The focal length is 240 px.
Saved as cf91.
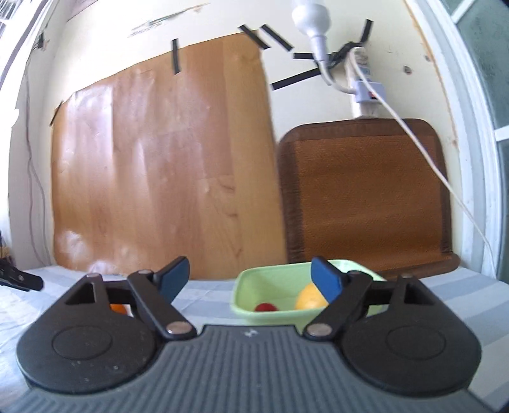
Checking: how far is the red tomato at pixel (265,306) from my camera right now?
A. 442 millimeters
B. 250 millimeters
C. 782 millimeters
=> B
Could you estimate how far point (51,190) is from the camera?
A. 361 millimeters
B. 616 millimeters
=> B
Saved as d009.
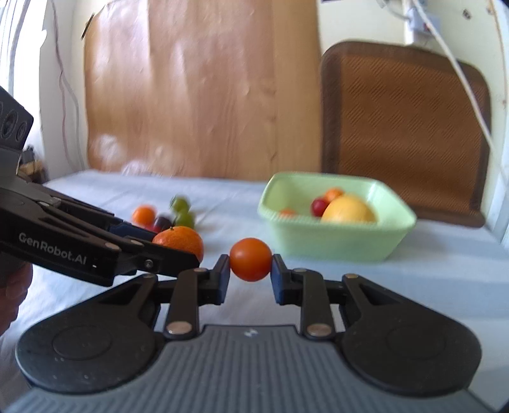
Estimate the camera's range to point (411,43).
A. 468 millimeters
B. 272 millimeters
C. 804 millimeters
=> B
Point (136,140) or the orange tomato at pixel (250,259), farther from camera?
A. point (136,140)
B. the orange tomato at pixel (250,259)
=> A
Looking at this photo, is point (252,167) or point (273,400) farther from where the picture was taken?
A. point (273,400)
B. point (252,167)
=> B
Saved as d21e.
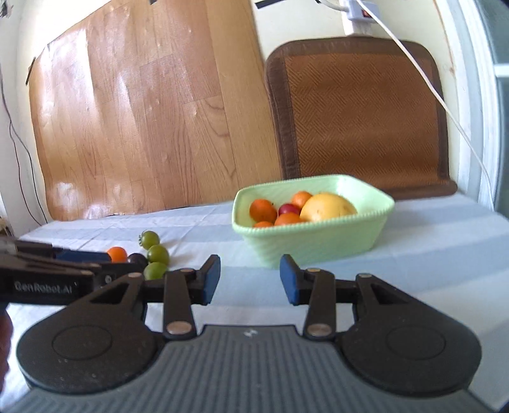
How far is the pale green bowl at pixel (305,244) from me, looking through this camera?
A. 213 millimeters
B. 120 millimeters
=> A
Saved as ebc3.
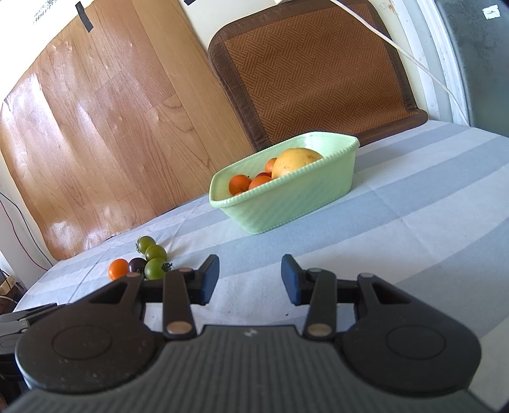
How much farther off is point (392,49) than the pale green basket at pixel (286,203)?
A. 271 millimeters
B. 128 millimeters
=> B
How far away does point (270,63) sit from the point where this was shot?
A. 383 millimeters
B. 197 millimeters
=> A
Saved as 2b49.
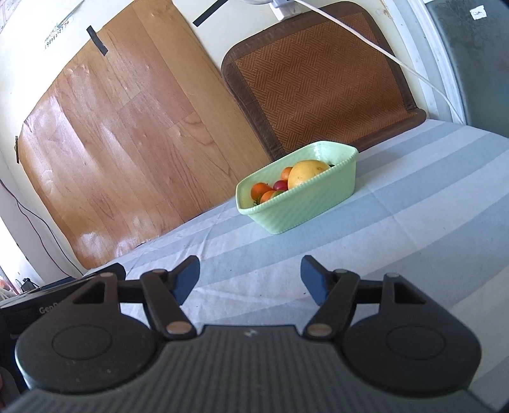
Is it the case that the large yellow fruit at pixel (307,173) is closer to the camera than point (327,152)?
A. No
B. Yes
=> B
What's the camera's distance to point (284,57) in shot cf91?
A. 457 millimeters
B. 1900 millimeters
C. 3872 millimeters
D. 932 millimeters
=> A
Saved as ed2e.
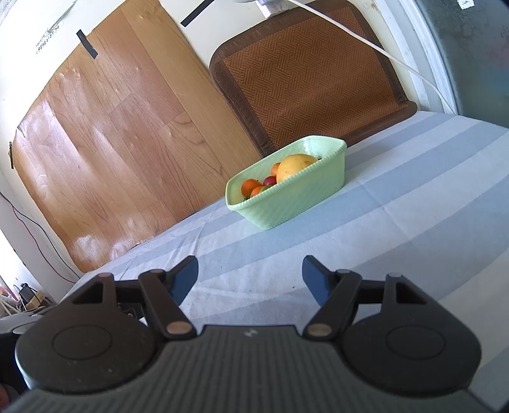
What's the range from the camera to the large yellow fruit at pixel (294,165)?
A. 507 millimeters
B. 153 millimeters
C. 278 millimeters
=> C
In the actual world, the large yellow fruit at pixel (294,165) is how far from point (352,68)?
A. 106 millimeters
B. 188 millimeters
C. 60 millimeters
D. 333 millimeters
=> D
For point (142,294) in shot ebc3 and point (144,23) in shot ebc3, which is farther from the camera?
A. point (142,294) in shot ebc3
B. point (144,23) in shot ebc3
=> B
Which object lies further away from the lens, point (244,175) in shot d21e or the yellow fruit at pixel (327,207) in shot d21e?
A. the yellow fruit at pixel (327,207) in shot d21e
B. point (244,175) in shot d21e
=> B
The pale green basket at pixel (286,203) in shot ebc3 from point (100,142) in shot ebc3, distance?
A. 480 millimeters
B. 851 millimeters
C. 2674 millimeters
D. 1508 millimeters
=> A
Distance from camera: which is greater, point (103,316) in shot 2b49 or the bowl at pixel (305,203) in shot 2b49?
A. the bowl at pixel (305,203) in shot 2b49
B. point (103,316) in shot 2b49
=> A
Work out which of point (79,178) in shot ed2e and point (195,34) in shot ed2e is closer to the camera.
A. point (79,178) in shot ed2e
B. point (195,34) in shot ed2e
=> B
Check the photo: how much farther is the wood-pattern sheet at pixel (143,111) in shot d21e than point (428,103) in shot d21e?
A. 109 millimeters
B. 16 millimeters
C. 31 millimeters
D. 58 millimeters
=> A
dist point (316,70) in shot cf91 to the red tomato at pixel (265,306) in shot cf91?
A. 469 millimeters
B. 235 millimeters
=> A
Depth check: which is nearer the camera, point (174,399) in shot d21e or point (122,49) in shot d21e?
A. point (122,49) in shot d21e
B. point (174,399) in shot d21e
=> B
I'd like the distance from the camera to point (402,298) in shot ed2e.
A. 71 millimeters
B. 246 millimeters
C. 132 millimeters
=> A
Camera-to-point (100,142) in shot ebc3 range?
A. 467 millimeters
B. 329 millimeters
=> A
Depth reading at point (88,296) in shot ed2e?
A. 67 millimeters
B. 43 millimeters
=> A
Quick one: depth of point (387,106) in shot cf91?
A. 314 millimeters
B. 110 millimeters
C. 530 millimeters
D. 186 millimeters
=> A
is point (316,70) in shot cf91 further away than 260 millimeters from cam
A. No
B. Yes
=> B
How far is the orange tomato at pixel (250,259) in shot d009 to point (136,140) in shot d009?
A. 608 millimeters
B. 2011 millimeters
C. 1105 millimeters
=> A
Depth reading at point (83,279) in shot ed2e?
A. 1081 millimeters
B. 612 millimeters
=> B
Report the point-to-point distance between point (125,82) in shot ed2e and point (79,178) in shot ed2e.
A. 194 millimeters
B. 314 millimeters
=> B
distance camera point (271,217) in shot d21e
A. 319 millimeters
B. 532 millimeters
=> A
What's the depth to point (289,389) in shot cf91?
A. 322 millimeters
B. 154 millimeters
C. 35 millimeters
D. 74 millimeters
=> C
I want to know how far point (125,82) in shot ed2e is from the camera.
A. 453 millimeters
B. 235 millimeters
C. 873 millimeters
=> A
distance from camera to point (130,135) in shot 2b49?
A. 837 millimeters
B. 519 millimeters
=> B
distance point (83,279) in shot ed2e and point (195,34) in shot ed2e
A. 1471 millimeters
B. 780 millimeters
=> B
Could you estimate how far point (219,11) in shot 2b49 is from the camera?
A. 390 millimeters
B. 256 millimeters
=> A
